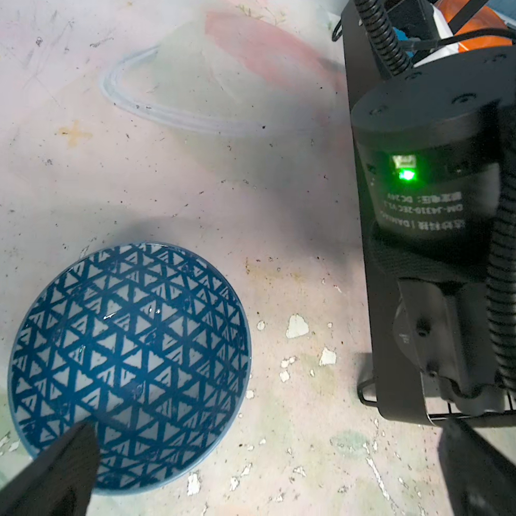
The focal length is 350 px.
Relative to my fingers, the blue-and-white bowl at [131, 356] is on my left.
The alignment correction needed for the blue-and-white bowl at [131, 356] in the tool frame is 86mm to the left and 82mm down.
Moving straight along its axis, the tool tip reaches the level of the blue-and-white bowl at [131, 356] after 102mm.
